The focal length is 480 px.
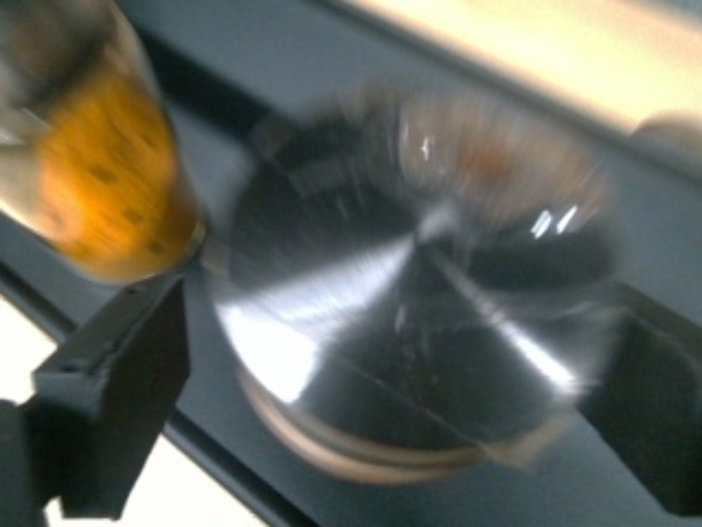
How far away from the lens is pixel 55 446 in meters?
0.07

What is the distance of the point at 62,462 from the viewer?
0.07m

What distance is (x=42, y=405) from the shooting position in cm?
6.4

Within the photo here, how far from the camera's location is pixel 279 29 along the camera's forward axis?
0.28 metres

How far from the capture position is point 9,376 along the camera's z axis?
18.5 cm

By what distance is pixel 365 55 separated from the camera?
0.918 feet
